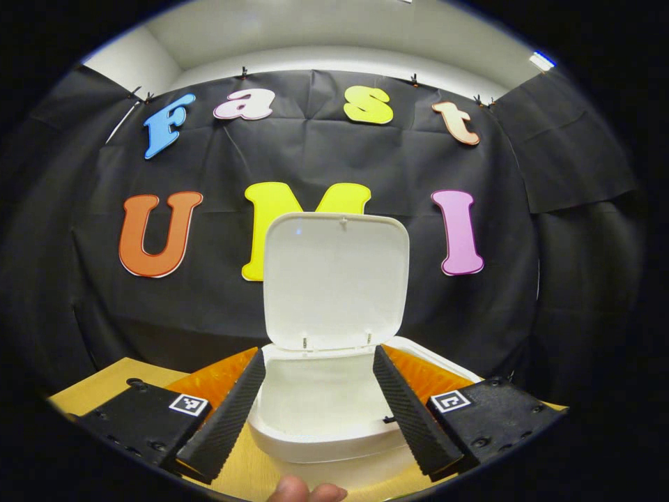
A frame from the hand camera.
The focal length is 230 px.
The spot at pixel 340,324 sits 271 mm from the camera.
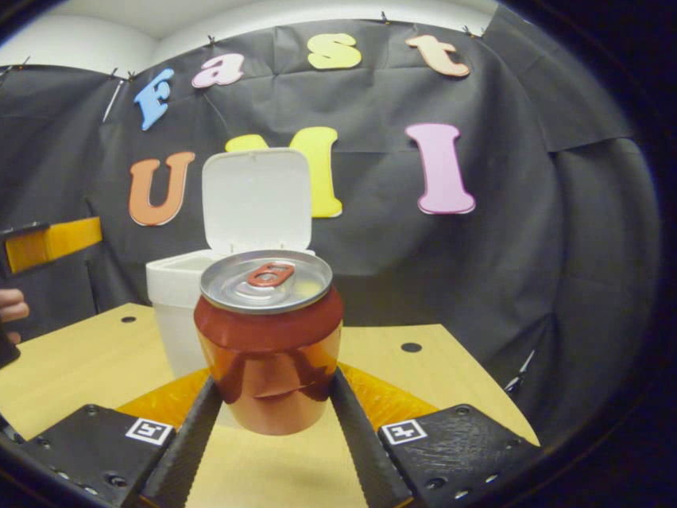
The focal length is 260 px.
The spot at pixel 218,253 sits 412 mm from the camera.
